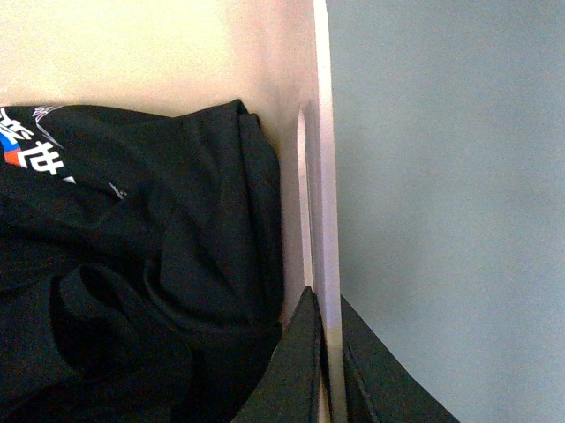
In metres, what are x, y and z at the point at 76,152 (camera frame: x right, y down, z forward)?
(-0.144, -0.044, 0.244)

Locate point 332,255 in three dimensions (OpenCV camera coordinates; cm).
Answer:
(1.1, 0.9, 7.9)

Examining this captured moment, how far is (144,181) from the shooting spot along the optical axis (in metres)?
0.234

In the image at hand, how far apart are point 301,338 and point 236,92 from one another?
0.185 m

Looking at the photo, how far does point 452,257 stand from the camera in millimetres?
351

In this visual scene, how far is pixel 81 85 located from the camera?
0.779ft

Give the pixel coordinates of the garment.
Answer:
(132, 264)

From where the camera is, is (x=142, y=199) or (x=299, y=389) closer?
(x=299, y=389)

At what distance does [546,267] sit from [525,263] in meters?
0.020

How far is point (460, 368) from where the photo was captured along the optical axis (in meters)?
0.327

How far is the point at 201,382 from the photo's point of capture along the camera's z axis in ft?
0.737

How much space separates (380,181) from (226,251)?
0.708 ft

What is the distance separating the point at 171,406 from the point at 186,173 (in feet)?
0.475

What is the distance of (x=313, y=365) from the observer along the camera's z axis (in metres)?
0.070

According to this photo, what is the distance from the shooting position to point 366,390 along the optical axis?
6.4cm

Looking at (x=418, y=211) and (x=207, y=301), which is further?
(x=418, y=211)

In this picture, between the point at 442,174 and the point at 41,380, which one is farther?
the point at 442,174

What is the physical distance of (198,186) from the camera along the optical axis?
0.214 m
